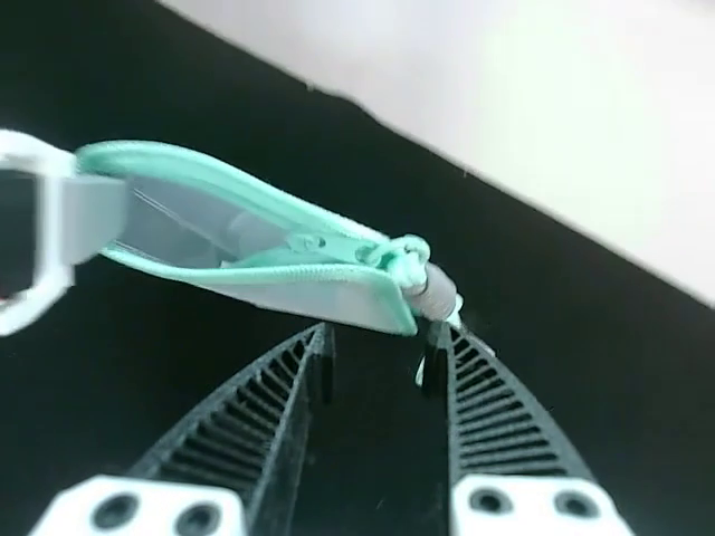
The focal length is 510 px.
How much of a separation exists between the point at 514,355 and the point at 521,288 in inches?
2.45

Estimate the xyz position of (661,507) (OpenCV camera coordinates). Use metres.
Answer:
(0.207, 0.167, 0.341)

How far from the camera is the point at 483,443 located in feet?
0.296

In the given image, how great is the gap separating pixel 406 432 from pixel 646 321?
8.81 inches

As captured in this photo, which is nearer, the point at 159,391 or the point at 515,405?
the point at 515,405

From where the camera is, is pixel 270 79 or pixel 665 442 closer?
pixel 665 442

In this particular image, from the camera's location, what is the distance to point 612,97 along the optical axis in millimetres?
366

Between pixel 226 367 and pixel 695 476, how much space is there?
0.342 m

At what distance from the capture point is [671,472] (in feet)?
1.161

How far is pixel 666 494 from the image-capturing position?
346 mm

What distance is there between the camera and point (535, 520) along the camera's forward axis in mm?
71

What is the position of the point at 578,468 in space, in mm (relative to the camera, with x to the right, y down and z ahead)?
(37, 34, 84)

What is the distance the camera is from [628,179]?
1.329 ft

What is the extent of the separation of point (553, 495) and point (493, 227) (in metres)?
0.401

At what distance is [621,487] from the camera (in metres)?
0.347

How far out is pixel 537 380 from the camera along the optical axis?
0.385 meters

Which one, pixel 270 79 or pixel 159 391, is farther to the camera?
pixel 270 79

